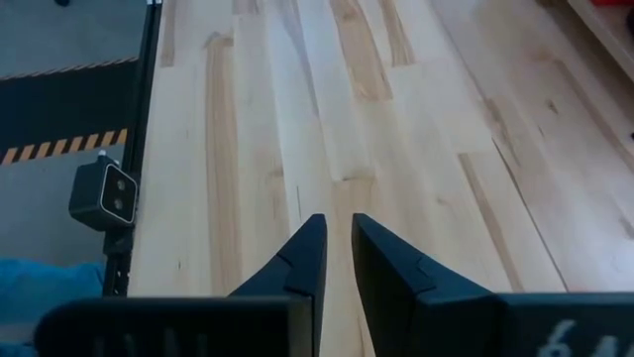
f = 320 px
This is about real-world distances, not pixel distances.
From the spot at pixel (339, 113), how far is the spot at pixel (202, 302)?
33.7cm.
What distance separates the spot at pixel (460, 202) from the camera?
30.6cm.
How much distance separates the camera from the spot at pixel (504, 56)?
40.1cm.
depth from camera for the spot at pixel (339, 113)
35.9cm.
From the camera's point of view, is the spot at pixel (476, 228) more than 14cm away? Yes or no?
Yes.
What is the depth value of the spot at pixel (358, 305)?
26.1cm.
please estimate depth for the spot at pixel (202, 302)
3.5cm.
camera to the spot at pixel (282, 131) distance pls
34.7cm.
